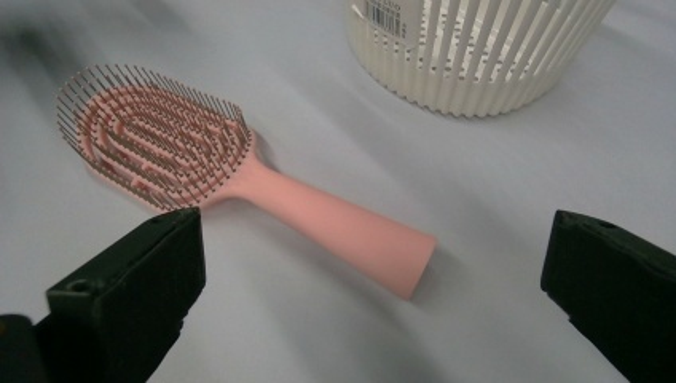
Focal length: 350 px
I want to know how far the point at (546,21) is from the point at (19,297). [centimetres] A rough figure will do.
around 29cm
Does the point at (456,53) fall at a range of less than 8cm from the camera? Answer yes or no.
no
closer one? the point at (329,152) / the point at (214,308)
the point at (214,308)
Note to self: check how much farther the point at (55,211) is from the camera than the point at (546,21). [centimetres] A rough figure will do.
around 5cm
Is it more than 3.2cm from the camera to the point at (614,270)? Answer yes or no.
yes
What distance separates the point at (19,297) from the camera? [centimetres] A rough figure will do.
around 18cm
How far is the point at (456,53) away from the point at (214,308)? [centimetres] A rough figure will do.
around 17cm
